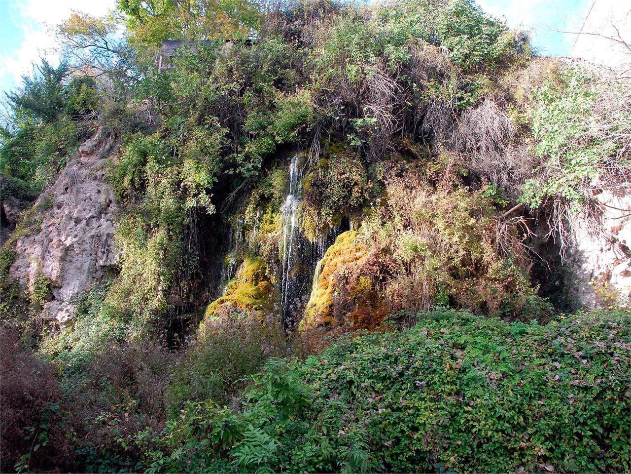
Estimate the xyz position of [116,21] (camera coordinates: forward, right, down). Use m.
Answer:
(20.69, -9.65, -10.42)

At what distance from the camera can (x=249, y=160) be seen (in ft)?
37.1

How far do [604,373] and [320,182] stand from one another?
6594 mm

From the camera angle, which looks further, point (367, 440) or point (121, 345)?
point (121, 345)

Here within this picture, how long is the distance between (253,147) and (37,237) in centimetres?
664

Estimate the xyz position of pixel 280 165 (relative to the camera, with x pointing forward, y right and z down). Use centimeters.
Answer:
(1095, -91, -184)

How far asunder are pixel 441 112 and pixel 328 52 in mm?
3352

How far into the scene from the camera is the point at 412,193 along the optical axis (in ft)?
30.4

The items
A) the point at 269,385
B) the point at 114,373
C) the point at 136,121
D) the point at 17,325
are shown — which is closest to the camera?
the point at 269,385

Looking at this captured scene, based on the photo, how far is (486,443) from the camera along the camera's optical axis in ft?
14.9

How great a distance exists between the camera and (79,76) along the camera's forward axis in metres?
17.0

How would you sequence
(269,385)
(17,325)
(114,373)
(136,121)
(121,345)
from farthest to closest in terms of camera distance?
(136,121) > (17,325) > (121,345) > (114,373) > (269,385)

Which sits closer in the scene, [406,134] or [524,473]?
[524,473]

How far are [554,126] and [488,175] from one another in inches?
69.2

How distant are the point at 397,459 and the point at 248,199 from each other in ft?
25.0

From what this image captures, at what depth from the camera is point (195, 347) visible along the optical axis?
7152 mm

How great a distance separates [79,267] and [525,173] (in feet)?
37.6

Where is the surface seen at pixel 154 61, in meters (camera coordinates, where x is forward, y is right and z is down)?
(14.95, -5.66, -6.13)

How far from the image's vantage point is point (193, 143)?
11.0 metres

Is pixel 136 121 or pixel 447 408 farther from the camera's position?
pixel 136 121

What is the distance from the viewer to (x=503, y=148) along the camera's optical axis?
10.3 m

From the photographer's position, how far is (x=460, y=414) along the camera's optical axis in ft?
15.4

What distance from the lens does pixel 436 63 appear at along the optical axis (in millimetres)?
11461
